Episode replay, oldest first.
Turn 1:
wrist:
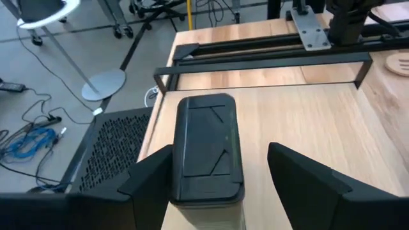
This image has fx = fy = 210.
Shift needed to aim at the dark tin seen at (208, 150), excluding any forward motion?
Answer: left by 0.009 meters and up by 0.012 meters
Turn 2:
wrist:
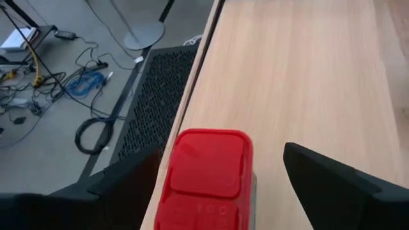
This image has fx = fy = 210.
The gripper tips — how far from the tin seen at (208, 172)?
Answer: 0.014 meters
